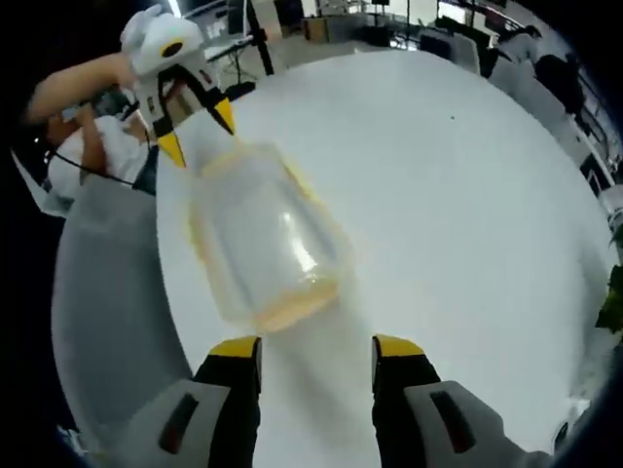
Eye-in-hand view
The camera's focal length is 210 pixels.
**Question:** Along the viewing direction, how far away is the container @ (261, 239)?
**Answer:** 9.3 inches

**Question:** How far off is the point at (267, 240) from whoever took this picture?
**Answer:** 9.3 inches

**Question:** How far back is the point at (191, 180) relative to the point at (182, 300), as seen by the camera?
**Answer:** 3.5 inches

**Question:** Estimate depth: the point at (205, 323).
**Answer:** 8.0 inches

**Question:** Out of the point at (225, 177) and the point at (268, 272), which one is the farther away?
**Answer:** the point at (225, 177)

